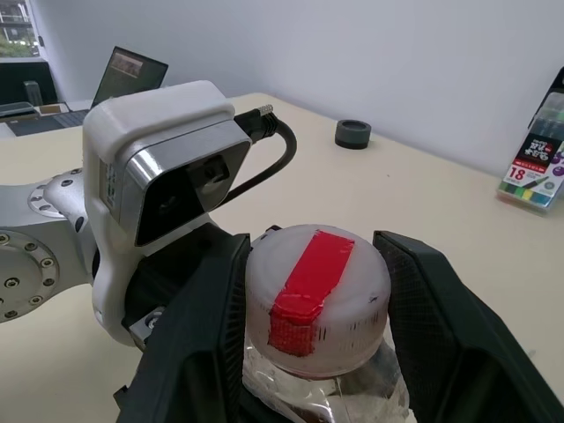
> Tell me how wide the white cap is. (Unit: mm) No need to be exact.
Roughly 34 millimetres.
> Please tell me the depth of the white cap as seen from the camera. (Unit: mm) No need to be exact.
Roughly 79 millimetres.
